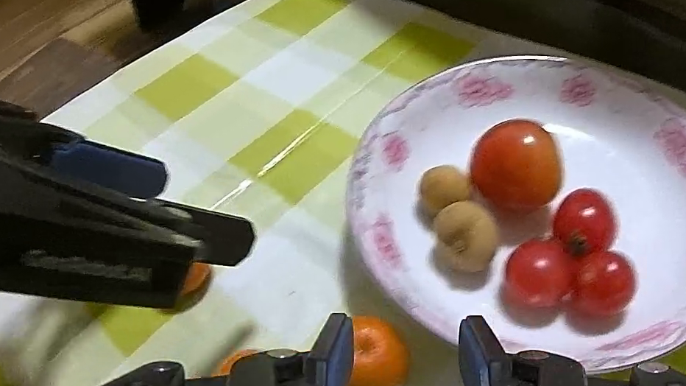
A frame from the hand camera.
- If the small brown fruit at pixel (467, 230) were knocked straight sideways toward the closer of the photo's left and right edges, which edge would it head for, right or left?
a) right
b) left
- a
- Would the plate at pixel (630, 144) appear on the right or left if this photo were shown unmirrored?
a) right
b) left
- a
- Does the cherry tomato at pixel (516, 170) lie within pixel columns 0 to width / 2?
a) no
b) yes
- a
